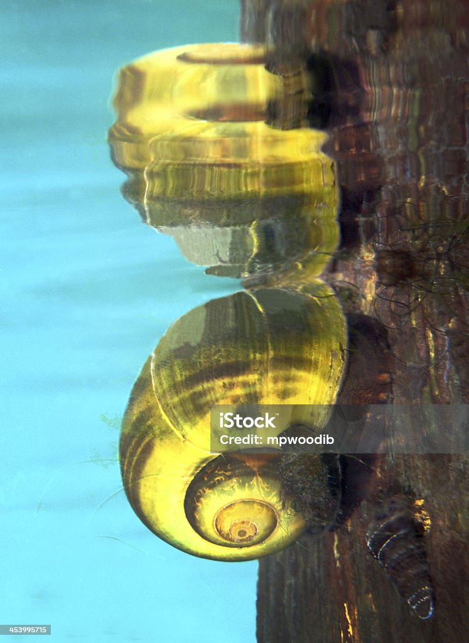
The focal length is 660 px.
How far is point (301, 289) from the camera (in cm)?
12.6
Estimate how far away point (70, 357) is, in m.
0.134
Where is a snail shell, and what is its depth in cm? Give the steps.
Location: (228, 374)
Edges: (172, 544), (285, 287)
Apparent size = √((285 - 172)² + (544 - 287)²) = 281 px
Physical size ≈ 4.8 cm
Distance from the camera = focal length · physical size / apparent size = 660 · 4.8 / 281 = 11.3 cm
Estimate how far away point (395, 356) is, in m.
0.117
